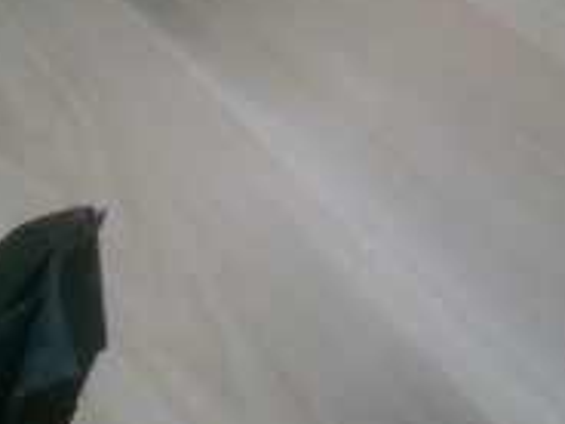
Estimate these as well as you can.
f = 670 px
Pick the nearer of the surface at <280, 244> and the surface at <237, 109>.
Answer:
the surface at <280, 244>
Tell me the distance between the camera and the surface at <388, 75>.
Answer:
about 19.6 centimetres
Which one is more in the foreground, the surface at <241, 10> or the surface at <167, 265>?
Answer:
the surface at <167, 265>
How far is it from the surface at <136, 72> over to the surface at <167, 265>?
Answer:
about 7.2 centimetres
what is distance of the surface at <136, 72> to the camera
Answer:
about 21.3 centimetres
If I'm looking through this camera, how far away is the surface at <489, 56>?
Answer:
about 19.4 centimetres
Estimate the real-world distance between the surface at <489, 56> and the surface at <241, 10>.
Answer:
about 8.2 centimetres
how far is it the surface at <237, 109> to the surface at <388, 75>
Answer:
about 4.5 centimetres
